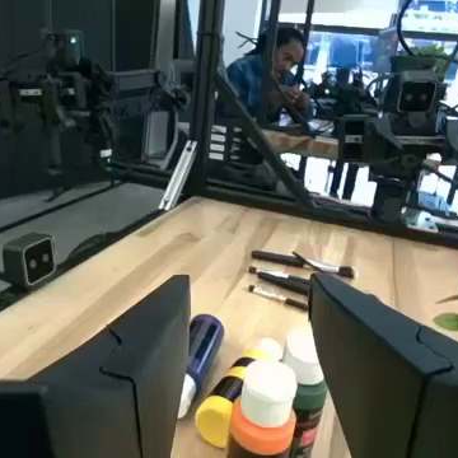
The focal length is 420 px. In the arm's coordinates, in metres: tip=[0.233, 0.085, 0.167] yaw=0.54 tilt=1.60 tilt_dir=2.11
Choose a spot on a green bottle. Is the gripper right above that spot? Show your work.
Green bottle: at (299, 354)
Spot straight below the gripper: below the picture
Error right in the picture ≈ 0.040 m
Error up in the picture ≈ 0.098 m
Picture right, in the arm's axes = (cos(yaw), sin(yaw)) = (cos(0.54), sin(0.54)) = (0.858, 0.514)
Picture up, in the arm's axes = (-sin(yaw), cos(yaw)) = (-0.514, 0.858)
Move = error right * picture right + error up * picture up = 0.040 * (0.858, 0.514) + 0.098 * (-0.514, 0.858) = (-0.016, 0.105) m
Goal = tip + move = (0.233, 0.085) + (-0.016, 0.105) = (0.217, 0.190) m
Length of the move = sqrt((-0.016)^2 + 0.105^2) = 0.106 m
Lined up (within 0.02 m)? 0.106 >= 0.02, so no
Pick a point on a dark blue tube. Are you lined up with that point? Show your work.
Dark blue tube: at (205, 325)
Spot straight below the gripper: below the picture
Error right in the picture ≈ -0.013 m
Error up in the picture ≈ 0.216 m
Picture right, in the arm's axes = (cos(yaw), sin(yaw)) = (cos(0.54), sin(0.54)) = (0.858, 0.514)
Picture up, in the arm's axes = (-sin(yaw), cos(yaw)) = (-0.514, 0.858)
Move = error right * picture right + error up * picture up = -0.013 * (0.858, 0.514) + 0.216 * (-0.514, 0.858) = (-0.122, 0.179) m
Goal = tip + move = (0.233, 0.085) + (-0.122, 0.179) = (0.111, 0.264) m
Length of the move = sqrt((-0.122)^2 + 0.179^2) = 0.217 m
Lined up (within 0.02 m)? 0.217 >= 0.02, so no
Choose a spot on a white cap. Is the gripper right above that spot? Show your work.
White cap: at (270, 387)
Spot straight below the gripper: below the picture
Error right in the picture ≈ 0.020 m
Error up in the picture ≈ 0.067 m
Picture right, in the arm's axes = (cos(yaw), sin(yaw)) = (cos(0.54), sin(0.54)) = (0.858, 0.514)
Picture up, in the arm's axes = (-sin(yaw), cos(yaw)) = (-0.514, 0.858)
Move = error right * picture right + error up * picture up = 0.020 * (0.858, 0.514) + 0.067 * (-0.514, 0.858) = (-0.017, 0.068) m
Goal = tip + move = (0.233, 0.085) + (-0.017, 0.068) = (0.216, 0.153) m
Length of the move = sqrt((-0.017)^2 + 0.068^2) = 0.070 m
Lined up (within 0.02 m)? 0.070 >= 0.02, so no
